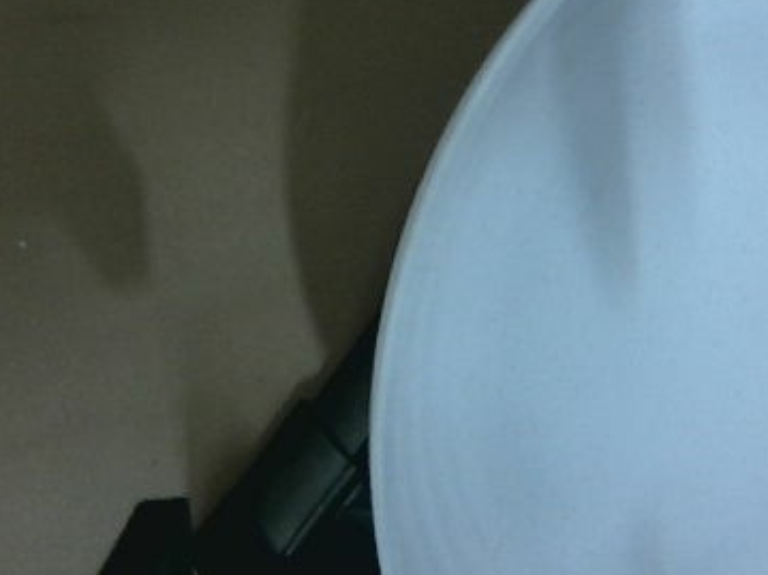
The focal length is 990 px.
**Project the fingertip-to-plate near column 743, row 246 vector onto the approach axis: how long is it? No need to be exact.**
Around 6 cm

**Do the fingers need to come up or go down in the wrist cam's view to aim at the plate near column 743, row 246?**
Up

**Is the plate near column 743, row 246 left or right of the robot hand?**
Right

